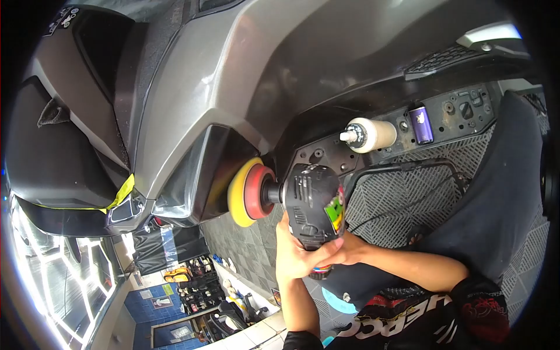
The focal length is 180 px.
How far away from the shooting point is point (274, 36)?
0.381 ft

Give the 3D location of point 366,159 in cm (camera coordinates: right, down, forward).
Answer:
(20.6, -3.8, 39.9)

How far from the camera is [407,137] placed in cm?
32.6

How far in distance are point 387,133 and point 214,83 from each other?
12.75 inches

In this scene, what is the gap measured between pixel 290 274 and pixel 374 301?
21.4 cm

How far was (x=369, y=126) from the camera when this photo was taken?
0.267 m

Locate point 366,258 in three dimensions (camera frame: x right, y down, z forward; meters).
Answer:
(0.150, 0.145, 0.264)

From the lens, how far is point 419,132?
296 millimetres

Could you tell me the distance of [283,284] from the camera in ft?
0.872

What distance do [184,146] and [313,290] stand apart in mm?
1238

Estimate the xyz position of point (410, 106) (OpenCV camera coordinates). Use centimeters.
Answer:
(27.9, -14.8, 29.1)

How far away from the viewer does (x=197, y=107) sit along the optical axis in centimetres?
13.1

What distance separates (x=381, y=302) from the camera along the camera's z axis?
0.870 feet

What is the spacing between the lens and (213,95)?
0.126 metres

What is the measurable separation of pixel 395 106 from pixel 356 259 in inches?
12.30

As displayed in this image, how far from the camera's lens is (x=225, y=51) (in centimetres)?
10.9

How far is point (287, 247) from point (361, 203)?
59.4cm
